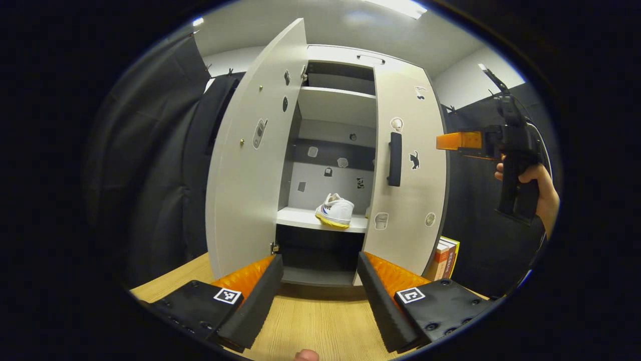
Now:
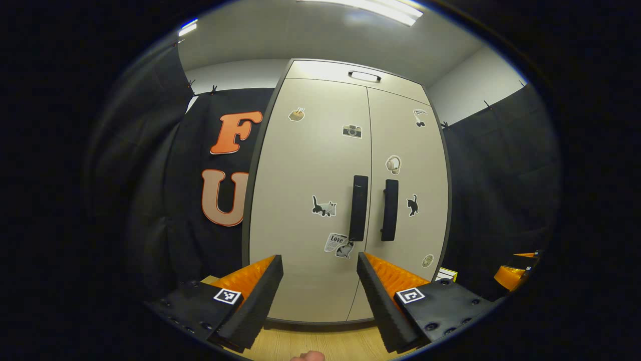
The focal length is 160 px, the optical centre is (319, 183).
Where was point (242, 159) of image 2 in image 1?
hidden
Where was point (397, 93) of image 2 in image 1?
[400, 73]
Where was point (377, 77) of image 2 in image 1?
[382, 60]
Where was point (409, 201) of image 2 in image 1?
[411, 156]
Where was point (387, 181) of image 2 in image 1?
[392, 134]
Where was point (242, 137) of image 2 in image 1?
hidden
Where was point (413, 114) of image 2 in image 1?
[414, 89]
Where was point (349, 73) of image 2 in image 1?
[357, 56]
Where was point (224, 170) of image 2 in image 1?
hidden
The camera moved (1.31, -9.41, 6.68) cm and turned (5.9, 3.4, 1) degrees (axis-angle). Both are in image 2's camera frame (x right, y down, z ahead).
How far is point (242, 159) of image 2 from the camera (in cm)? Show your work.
In image 1: hidden, so can't triangulate
Estimated depth ≈ 75.6 cm
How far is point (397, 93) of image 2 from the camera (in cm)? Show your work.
In image 1: (400, 73)
Lens distortion: too large to triangulate
Estimated depth ≈ 41.1 cm
